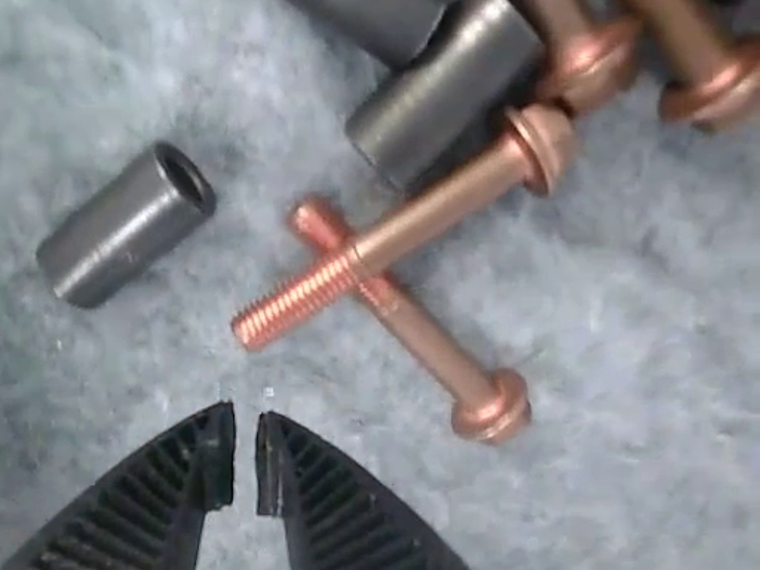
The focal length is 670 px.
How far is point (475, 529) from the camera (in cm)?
19.1
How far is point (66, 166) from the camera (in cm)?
13.6
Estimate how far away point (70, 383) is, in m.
0.16
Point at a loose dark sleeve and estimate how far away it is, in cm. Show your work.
Pixel: (125, 223)
Opposite edges: (53, 287), (196, 168)
Span in the image = √((196 − 53)² + (287 − 168)²) = 186 px
Actual span ≈ 3.8 cm
Distance = focal length × actual span ÷ span in the image = 670 × 3.8 ÷ 186 = 13.7 cm
